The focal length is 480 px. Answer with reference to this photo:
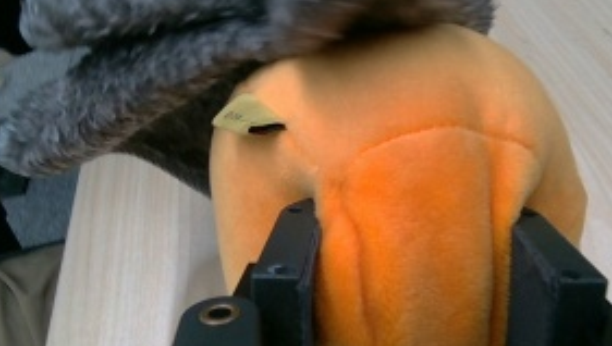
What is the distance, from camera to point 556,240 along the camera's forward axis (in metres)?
0.08

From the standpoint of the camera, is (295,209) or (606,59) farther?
(606,59)

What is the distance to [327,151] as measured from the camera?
88mm

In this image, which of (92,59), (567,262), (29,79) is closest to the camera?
(567,262)

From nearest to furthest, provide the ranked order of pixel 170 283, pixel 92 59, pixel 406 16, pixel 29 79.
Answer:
pixel 406 16 → pixel 92 59 → pixel 170 283 → pixel 29 79

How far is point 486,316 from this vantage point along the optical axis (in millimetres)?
81

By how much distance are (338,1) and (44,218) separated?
1.23 metres

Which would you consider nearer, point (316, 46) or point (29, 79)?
point (316, 46)

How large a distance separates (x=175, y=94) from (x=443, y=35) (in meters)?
0.07

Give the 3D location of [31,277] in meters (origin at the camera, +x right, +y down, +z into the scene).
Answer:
(-0.184, 0.071, 0.337)

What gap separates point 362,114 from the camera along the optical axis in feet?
0.29

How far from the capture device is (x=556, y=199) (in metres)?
0.10

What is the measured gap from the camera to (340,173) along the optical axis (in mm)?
87

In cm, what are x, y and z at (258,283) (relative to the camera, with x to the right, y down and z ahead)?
(-0.7, 1.7, 7.2)

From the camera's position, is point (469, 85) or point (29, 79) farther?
point (29, 79)

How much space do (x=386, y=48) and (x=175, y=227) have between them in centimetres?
17.5

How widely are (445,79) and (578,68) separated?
25.0 cm

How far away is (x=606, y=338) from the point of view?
6.1 cm

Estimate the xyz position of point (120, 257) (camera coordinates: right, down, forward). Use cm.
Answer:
(-8.6, 4.0, 23.0)

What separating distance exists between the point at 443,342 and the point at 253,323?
3.5cm

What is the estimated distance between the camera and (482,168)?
3.30 inches

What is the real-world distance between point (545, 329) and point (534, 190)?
33 millimetres

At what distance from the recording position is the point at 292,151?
93mm
